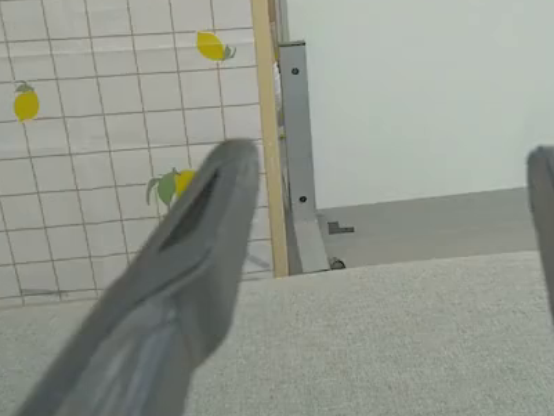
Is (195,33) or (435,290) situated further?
(195,33)

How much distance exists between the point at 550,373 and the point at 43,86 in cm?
70.8

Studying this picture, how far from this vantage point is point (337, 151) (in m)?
1.098

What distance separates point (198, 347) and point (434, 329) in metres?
0.327

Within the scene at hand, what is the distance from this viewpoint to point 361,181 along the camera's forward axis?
1124 mm

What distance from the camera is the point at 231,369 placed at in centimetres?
37.8

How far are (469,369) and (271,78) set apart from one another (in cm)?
57.9

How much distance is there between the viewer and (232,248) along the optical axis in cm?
9.7

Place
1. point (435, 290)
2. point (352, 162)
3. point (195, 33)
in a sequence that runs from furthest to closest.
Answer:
point (352, 162) > point (195, 33) > point (435, 290)

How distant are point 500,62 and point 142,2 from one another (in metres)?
0.564

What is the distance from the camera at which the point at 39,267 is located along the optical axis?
975 mm

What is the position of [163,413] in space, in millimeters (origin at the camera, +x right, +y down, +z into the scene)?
(-12, 21, 78)

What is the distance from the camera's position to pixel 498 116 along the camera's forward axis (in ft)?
3.540

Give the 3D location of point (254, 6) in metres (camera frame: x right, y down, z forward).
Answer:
(-0.028, -0.249, 0.826)

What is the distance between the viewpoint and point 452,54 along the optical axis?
40.60 inches

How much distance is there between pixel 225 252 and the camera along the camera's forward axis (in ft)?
0.306

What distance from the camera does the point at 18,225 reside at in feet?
3.106

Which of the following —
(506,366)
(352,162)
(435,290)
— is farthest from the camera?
(352,162)

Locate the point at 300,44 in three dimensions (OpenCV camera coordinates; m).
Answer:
(0.035, -0.244, 1.004)

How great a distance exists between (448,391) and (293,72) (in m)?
0.745

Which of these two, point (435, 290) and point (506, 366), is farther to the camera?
point (435, 290)

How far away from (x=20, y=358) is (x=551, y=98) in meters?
0.923
